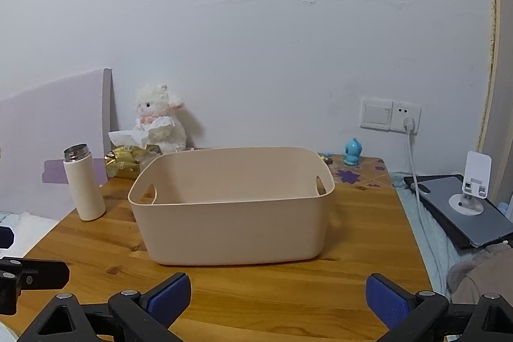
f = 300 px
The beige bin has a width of 0.262m.
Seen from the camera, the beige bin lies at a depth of 0.369m.
